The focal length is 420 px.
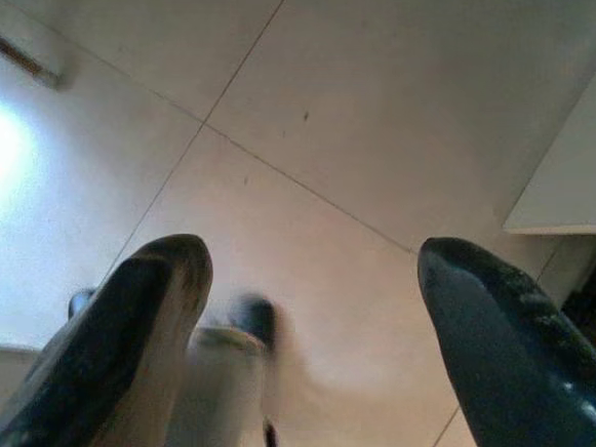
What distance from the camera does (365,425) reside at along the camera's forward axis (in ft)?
2.17

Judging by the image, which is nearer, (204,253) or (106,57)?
(204,253)

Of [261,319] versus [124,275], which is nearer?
[124,275]

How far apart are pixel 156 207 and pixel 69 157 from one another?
0.17 metres

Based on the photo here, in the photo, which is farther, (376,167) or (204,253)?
(376,167)

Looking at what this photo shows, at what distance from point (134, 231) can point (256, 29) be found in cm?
39.9

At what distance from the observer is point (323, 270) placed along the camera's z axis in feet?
2.23

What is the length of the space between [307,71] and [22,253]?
56.9cm

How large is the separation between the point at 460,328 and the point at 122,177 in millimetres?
698

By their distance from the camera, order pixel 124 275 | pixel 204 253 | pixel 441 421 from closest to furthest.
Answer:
pixel 124 275, pixel 204 253, pixel 441 421

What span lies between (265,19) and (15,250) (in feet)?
1.88

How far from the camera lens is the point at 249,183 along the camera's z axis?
2.259ft

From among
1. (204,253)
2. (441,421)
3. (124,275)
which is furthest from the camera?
(441,421)

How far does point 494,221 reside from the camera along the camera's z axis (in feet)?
2.21

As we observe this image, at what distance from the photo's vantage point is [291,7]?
0.70 metres

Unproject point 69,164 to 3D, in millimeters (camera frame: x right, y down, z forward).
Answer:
(-383, -99, 688)

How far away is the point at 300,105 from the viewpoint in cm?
69.2

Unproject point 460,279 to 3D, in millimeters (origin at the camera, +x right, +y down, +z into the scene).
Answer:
(30, 10, 78)

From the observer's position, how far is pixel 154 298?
0.07 metres

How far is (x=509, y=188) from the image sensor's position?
67.7 centimetres

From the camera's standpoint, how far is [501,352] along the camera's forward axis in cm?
6.7

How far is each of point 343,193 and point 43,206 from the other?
19.52 inches

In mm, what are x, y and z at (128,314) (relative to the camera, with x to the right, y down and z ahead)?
(-26, 14, 63)
